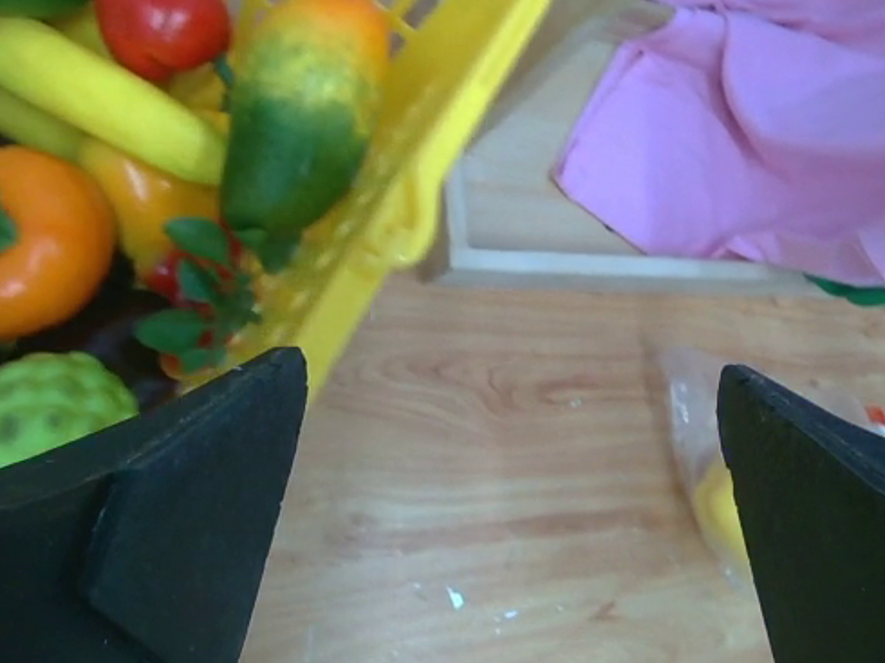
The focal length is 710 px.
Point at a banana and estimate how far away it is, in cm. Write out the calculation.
Pixel: (24, 56)
Edge pixels: (82, 129), (118, 66)
Apparent span = sqrt((118 - 82)^2 + (129 - 66)^2) = 73 px
Real span: about 3.3 cm
Distance from the camera = focal length * real span / apparent span = 710 * 3.3 / 73 = 32.1 cm
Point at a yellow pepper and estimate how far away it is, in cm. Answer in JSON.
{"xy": [145, 197], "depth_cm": 34.0}
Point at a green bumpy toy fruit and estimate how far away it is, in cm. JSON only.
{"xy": [37, 401], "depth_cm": 26.3}
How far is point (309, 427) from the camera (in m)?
0.441
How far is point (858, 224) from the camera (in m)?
0.500
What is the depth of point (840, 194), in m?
0.553
